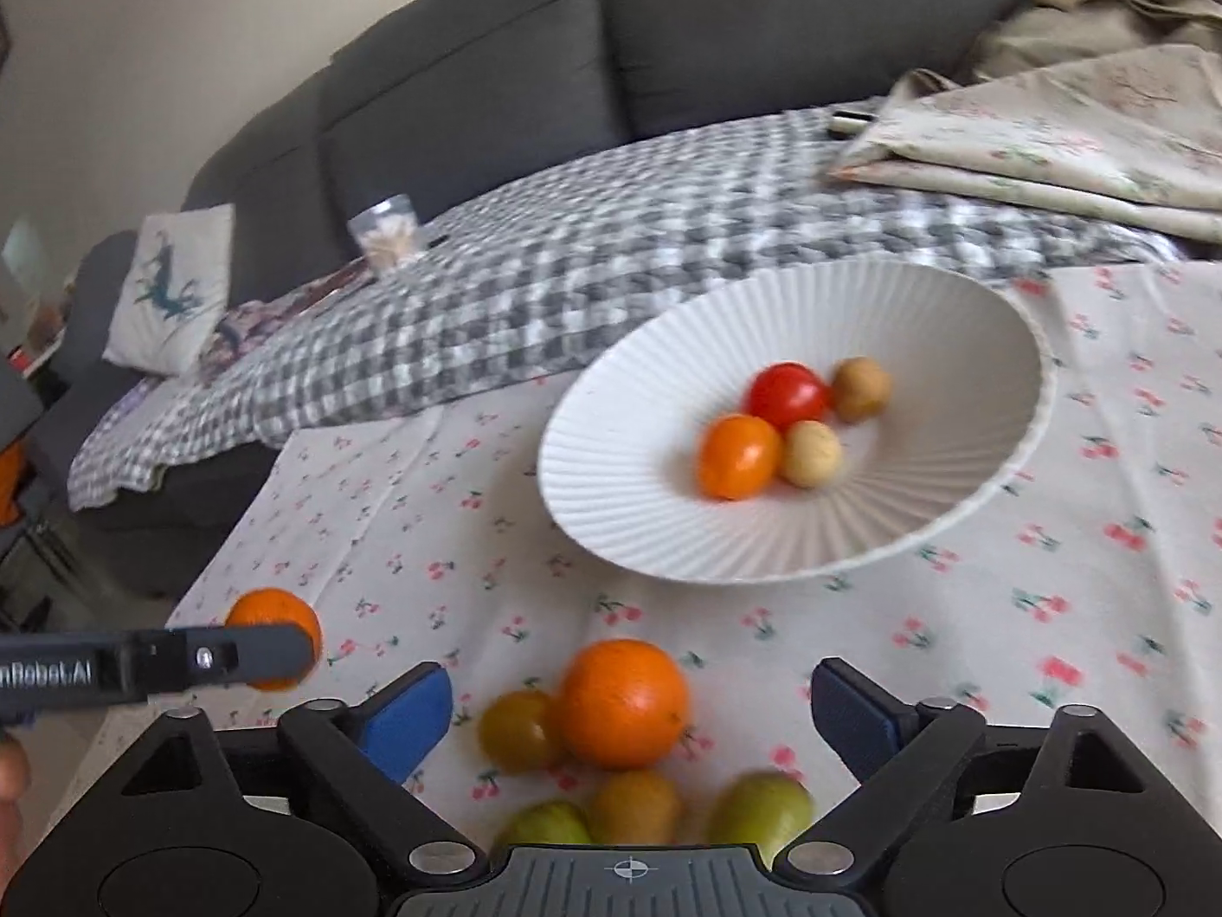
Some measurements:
**Question:** If the robot turned its wrist camera as little as possible so that the white ribbed bowl at x=970, y=366 ended up dead centre, would it turn left or right?
**Answer:** Right.

**Question:** If this photo were cropped to just its right half, would most of the white ribbed bowl at x=970, y=366 survive the crop?
**Answer:** Yes.

